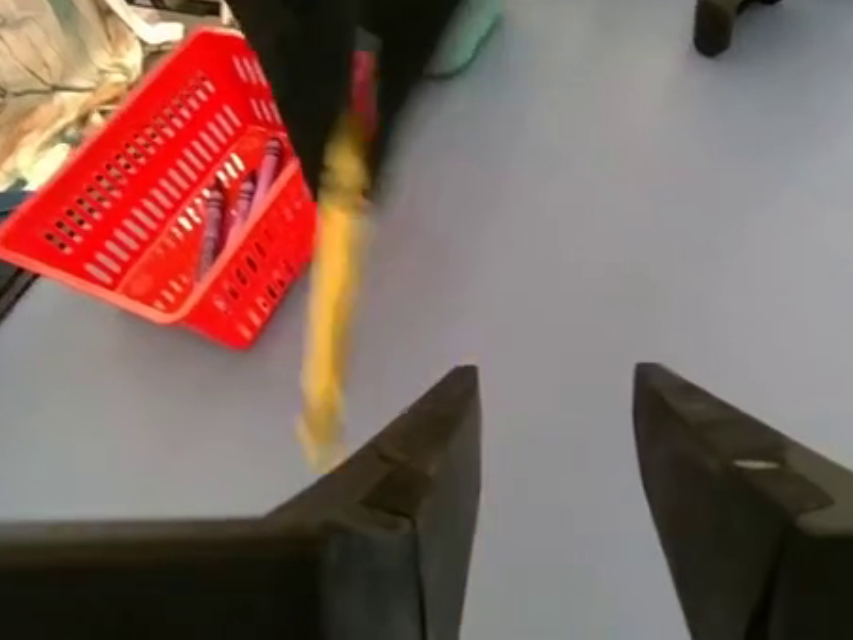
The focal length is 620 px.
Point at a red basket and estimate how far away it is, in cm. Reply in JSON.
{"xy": [106, 231], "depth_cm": 29.4}
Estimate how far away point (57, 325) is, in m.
0.31
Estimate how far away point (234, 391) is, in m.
0.27
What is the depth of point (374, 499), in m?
0.06
